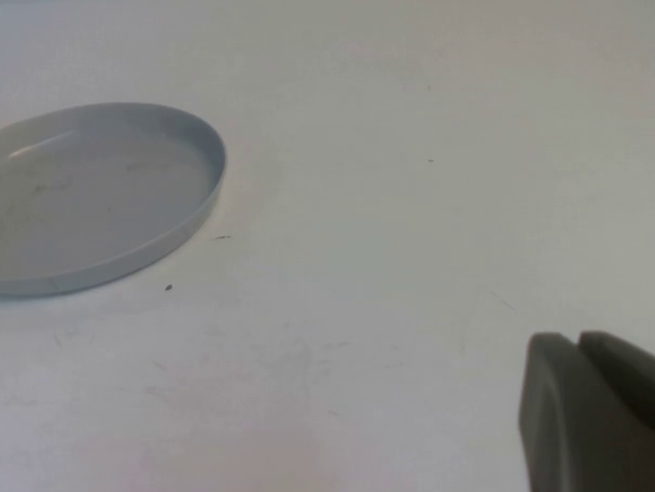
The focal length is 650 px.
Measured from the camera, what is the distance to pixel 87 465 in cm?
25.3

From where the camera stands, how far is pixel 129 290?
12.96 inches

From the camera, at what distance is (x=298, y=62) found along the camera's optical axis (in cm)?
53.8

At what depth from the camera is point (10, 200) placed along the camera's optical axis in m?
0.392

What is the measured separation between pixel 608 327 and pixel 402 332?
3.70 inches

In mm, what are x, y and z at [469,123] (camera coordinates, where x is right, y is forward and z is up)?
(98, 451, 84)

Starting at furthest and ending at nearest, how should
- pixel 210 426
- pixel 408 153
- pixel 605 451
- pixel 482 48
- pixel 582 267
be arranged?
1. pixel 482 48
2. pixel 408 153
3. pixel 582 267
4. pixel 210 426
5. pixel 605 451

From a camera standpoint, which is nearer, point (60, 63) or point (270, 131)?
point (270, 131)

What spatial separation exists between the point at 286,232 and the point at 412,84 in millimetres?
200

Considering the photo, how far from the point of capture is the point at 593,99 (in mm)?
472

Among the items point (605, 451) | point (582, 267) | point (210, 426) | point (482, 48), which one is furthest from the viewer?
point (482, 48)

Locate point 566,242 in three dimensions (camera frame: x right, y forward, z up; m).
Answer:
(0.127, 0.349, 0.002)

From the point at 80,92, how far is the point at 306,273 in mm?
280

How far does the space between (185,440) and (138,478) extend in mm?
22

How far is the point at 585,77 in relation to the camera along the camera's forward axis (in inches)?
19.70

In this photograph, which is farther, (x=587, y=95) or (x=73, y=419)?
(x=587, y=95)

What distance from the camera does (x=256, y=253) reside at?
13.75 inches

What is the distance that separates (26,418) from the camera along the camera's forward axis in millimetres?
271

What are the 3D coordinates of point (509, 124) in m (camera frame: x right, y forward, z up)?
(0.124, 0.449, 0.083)

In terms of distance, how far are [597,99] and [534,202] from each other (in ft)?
0.469

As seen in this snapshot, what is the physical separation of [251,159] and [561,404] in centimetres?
35.3

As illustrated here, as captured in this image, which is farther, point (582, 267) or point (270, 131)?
point (270, 131)

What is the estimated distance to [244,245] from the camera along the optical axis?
355 millimetres
